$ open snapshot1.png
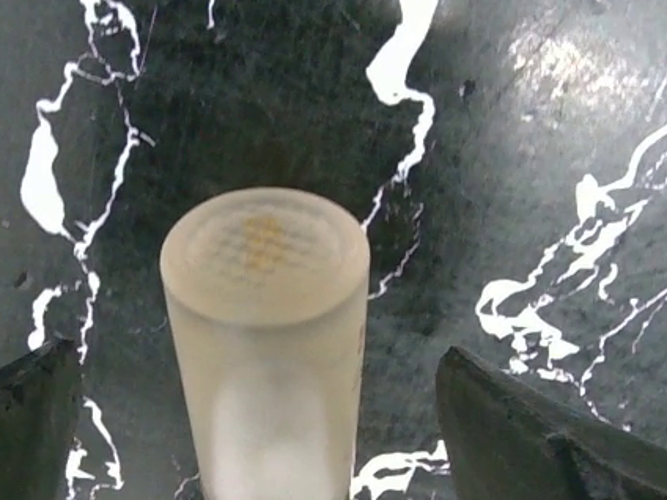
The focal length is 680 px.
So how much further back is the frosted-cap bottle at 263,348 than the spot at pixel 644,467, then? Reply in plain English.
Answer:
Close to 1.0 inches.
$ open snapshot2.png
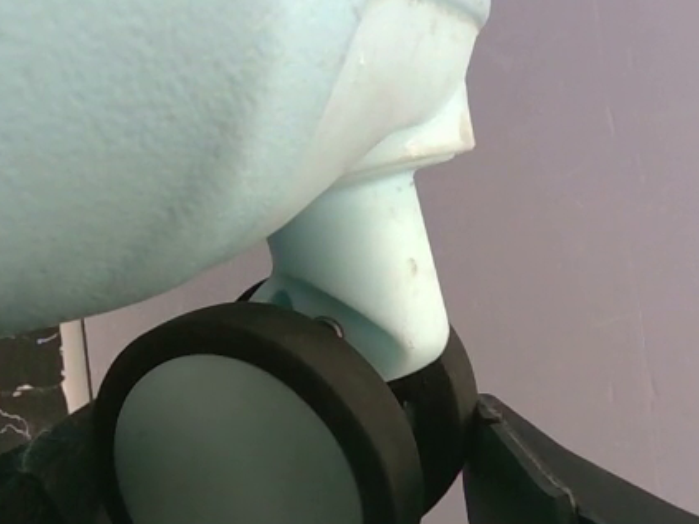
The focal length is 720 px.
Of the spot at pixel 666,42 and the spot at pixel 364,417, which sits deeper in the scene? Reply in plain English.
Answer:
The more distant is the spot at pixel 666,42.
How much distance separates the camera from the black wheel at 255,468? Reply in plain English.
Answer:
The black wheel at 255,468 sits about 3.7 inches away.
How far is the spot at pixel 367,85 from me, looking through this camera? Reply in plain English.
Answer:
The spot at pixel 367,85 sits about 3.2 inches away.
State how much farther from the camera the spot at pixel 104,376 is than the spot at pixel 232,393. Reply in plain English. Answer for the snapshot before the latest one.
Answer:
Approximately 1.9 inches.
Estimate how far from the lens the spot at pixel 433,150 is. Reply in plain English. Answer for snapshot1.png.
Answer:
Maybe 5.0 inches.
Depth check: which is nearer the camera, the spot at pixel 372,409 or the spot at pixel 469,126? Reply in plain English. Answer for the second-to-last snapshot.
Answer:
The spot at pixel 469,126 is closer to the camera.
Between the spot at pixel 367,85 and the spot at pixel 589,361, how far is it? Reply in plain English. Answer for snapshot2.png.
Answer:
That's roughly 7.8 inches.
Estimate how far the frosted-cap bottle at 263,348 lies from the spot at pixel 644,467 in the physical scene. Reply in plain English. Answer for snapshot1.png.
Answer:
About 2.2 inches.
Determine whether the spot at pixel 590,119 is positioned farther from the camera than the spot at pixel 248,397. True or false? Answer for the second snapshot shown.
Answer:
true
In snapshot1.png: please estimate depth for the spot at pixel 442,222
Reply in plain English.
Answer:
It's about 5.4 inches away.
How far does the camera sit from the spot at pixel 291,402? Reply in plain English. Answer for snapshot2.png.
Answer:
It's about 3.6 inches away.
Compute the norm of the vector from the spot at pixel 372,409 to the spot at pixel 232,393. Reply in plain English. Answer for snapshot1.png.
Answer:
Looks like 2.6 inches.
